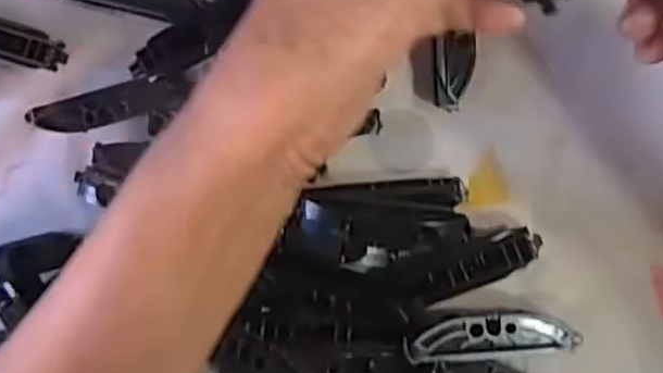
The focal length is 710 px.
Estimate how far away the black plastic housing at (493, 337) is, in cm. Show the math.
Edges: (404, 348), (580, 335)
Physical size ≈ 8.1 cm
Size in the image = √((580 − 404)² + (348 − 335)²) = 176 px
Depth = focal length × physical size / size in the image = 710 × 8.1 / 176 = 32.7 cm
